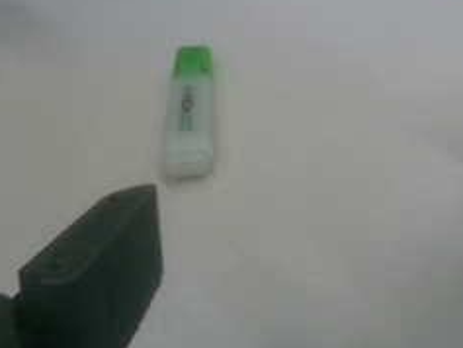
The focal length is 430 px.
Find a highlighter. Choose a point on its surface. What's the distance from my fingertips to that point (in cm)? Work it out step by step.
Where the fingertips would meet: at (316, 202), depth ≈ 11.2 cm
Highlighter: at (190, 128), depth ≈ 22.1 cm
Forward = object depth - fingertip depth = 22.1 - 11.2 = 10.9 cm
Right of the fingertips ≈ -5.7 cm
Down from the fingertips ≈ -3.2 cm
Straight-line distance = sqrt(forward^2 + right^2 + down^2) = sqrt(10.9^2 + (-5.7)^2 + (-3.2)^2) = 12.7 cm
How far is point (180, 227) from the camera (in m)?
0.191
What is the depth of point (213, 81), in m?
0.280
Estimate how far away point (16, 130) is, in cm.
24.5
